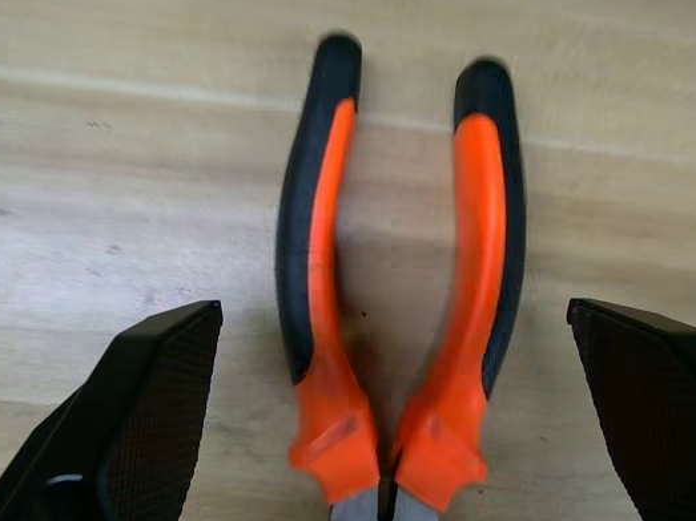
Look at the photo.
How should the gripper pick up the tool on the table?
Close the fingers across both orange handles from the sides and grip firmly, since the handles may swing together as they are squeezed.

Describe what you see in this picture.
A hand tool with orange and black grips lies on a pale wooden surface, its handles spread apart and pointing toward the top of the view. Its metal end is mostly cut off at the bottom. Two black gripper fingers come in from the lower left and lower right.

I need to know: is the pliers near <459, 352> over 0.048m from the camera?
Yes

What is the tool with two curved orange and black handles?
A pair of pliers.

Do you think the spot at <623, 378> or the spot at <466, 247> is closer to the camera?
The spot at <623, 378>

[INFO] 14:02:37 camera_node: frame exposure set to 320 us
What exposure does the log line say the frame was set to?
The frame exposure was set to 320 us.

